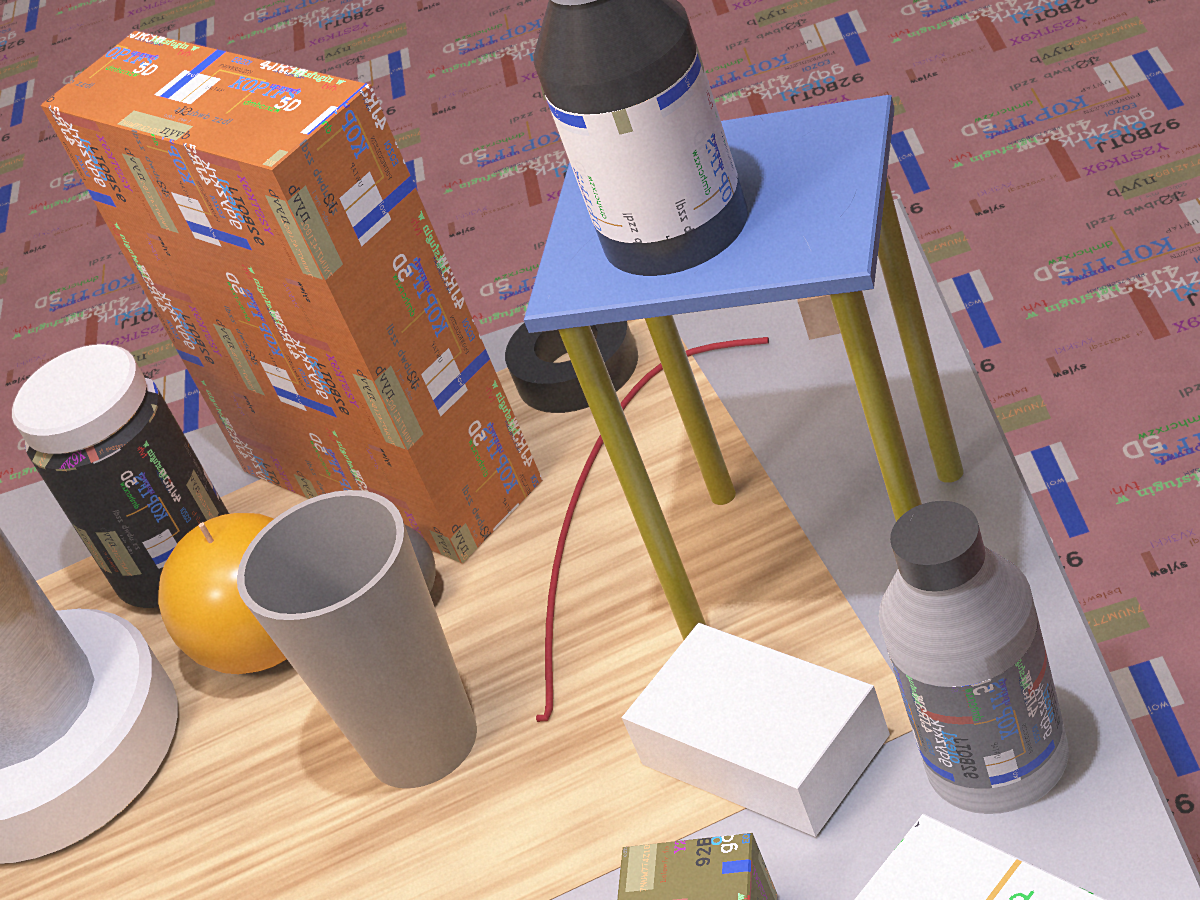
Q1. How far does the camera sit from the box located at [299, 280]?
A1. 87.9 cm.

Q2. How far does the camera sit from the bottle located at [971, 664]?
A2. 73.1 cm.

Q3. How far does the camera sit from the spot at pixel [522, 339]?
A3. 104.7 cm.

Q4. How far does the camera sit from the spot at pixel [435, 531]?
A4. 96.3 cm.

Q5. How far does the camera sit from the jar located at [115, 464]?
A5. 94.6 cm.

